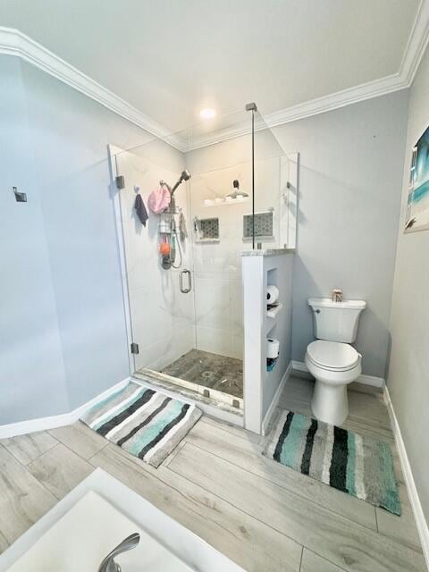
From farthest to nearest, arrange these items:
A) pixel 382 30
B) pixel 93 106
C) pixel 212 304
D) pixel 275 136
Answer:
pixel 212 304 → pixel 275 136 → pixel 93 106 → pixel 382 30

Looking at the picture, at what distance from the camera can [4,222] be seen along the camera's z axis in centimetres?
142

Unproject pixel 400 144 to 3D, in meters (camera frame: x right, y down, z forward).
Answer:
(1.43, -1.09, 1.76)

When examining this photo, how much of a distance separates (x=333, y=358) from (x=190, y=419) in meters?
1.17

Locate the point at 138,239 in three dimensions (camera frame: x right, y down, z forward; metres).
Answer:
(-0.72, -0.45, 2.20)

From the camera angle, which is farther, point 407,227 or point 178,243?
point 178,243

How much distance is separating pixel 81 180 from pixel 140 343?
1506mm

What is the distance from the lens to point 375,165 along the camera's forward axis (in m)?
1.85

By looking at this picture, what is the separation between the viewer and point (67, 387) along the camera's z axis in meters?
1.72

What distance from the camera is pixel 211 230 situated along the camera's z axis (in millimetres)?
2572

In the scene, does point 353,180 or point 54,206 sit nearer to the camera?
point 54,206

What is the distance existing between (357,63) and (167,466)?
9.60 ft

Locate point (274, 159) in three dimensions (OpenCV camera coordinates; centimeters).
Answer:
(55, -116, 210)

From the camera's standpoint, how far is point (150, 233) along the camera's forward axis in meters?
2.31

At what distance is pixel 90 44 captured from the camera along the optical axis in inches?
56.2

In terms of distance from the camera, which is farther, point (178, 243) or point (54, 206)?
point (178, 243)

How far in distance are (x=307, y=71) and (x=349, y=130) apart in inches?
22.5

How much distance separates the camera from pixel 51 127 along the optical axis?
5.07 feet

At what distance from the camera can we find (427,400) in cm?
112

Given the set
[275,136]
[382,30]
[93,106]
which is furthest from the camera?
[275,136]

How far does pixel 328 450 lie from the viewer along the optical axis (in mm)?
1471

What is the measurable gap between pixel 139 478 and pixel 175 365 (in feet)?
4.21

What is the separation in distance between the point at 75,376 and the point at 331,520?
1.82 m
